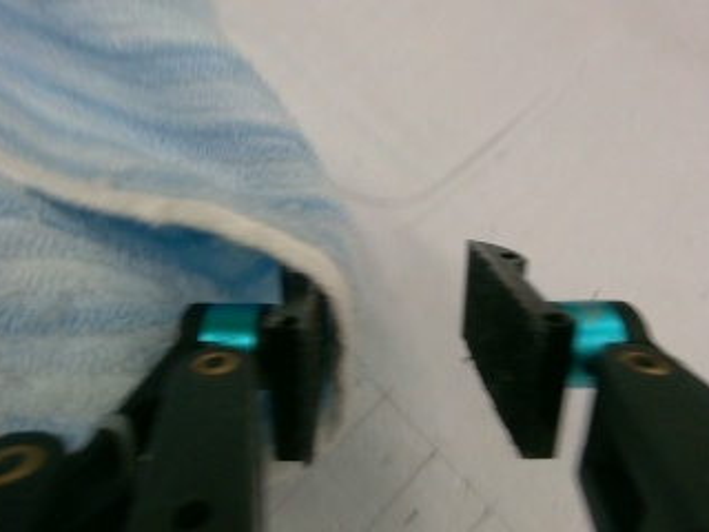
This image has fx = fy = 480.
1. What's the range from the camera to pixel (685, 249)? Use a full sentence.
Seen from the camera, pixel (685, 249) lies at a depth of 16.7 cm.
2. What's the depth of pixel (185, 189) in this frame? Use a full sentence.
The camera sees pixel (185, 189) at a depth of 12.3 cm.
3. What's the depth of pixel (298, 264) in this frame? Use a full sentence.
The distance between the lens and pixel (298, 264) is 9.6 cm.
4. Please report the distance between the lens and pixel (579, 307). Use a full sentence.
Pixel (579, 307) has a depth from the camera of 8.1 cm.
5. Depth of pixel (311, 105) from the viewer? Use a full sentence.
Pixel (311, 105) is at a depth of 16.4 cm.
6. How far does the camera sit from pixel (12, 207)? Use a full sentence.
The estimated depth of pixel (12, 207) from the camera is 11.6 cm.
